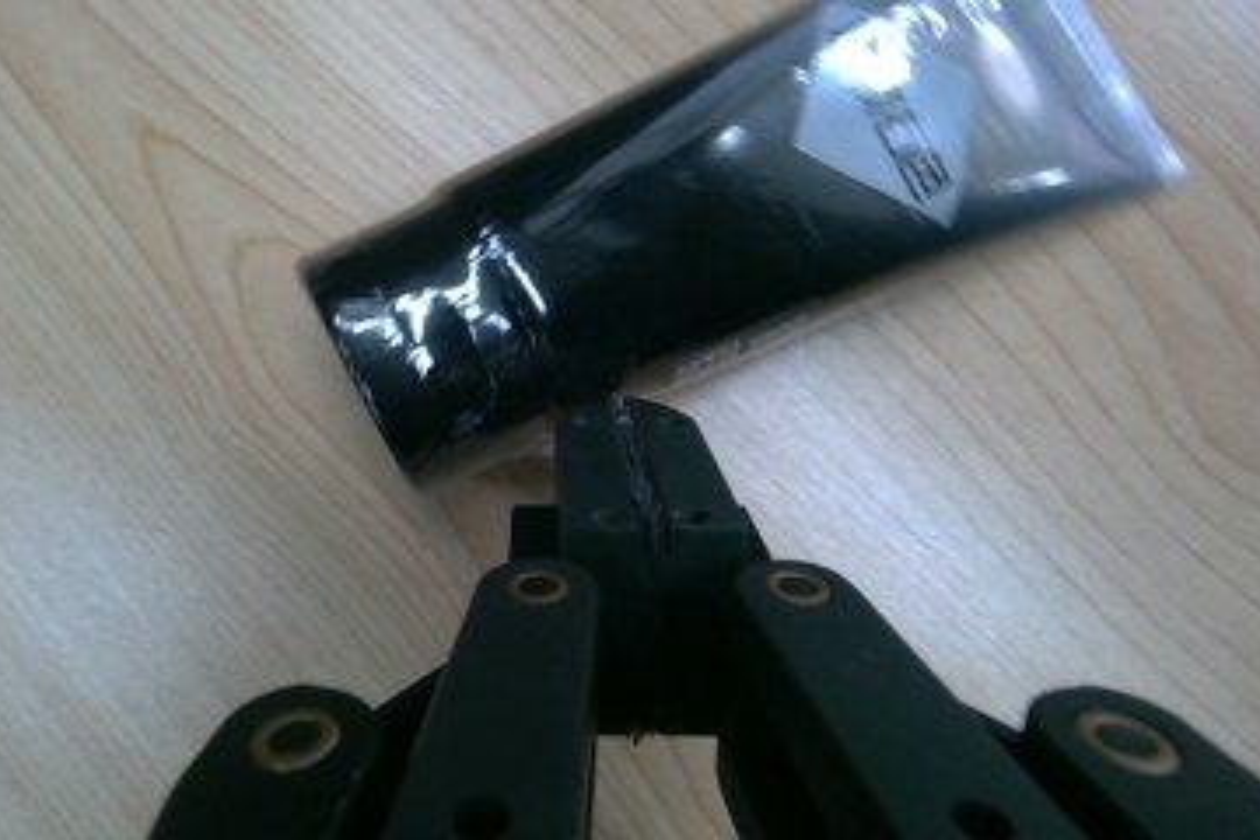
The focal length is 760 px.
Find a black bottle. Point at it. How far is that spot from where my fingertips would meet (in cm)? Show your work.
Where the fingertips would meet: pixel (615, 463), depth: about 11.2 cm
Black bottle: pixel (883, 131), depth: about 11.3 cm
Forward = object depth - fingertip depth = 11.3 - 11.2 = 0.1 cm
Right of the fingertips: about 4.0 cm
Down from the fingertips: about -5.0 cm
Distance = sqrt(forward^2 + right^2 + down^2) = sqrt(0.1^2 + 4.0^2 + (-5.0)^2) = 6.4 cm
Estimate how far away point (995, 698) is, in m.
0.13
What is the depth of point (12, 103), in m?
0.14
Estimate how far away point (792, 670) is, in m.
0.06
